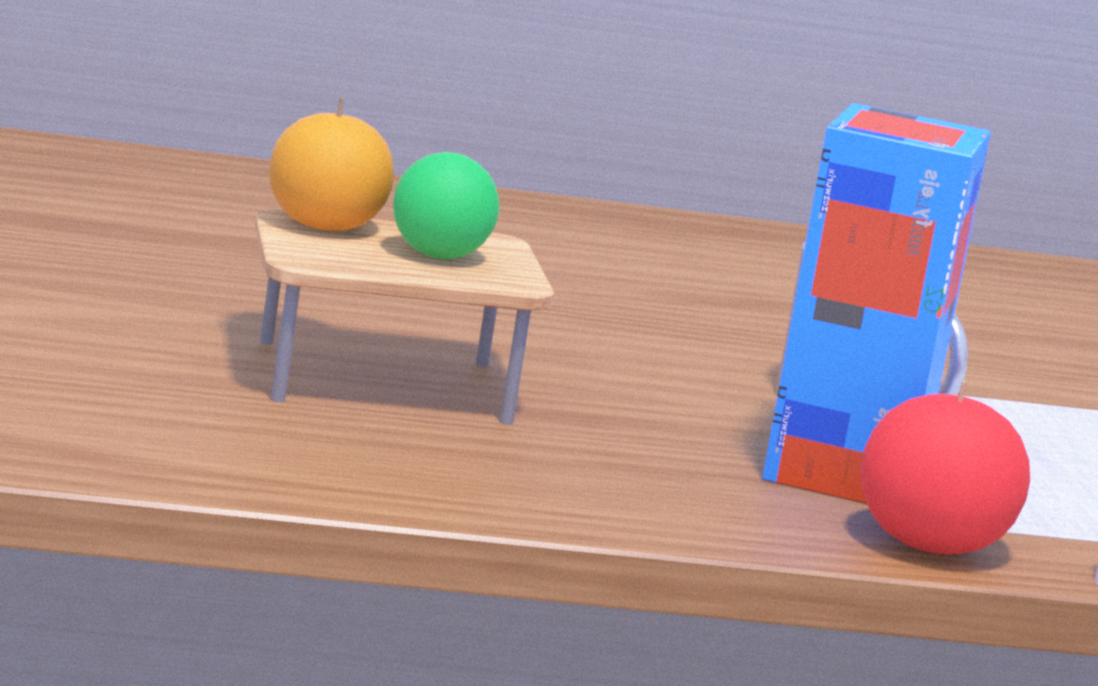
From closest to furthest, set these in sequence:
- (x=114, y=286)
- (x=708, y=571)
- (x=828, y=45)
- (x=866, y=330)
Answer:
(x=708, y=571) < (x=866, y=330) < (x=114, y=286) < (x=828, y=45)

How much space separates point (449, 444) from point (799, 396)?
0.596 ft

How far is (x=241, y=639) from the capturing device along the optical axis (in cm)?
216.4

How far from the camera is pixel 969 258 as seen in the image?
2.098 meters

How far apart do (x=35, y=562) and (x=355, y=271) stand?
678 millimetres

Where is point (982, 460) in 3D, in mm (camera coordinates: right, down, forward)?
(210, 57, 1437)

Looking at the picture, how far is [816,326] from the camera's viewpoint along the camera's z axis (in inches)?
59.82

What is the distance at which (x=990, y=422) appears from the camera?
1452 mm

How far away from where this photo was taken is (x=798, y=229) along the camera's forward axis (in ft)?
6.899

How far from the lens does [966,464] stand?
1.435 metres

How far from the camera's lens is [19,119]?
6.667ft

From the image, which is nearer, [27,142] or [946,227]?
[946,227]

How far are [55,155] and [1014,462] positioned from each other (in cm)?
79.0

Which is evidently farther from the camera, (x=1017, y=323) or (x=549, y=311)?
(x=1017, y=323)

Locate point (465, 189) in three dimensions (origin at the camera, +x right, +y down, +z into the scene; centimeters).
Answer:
(-4.4, -8.0, 155.7)

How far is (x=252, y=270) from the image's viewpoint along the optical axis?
1.783 metres

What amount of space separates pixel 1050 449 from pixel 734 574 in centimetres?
32.6
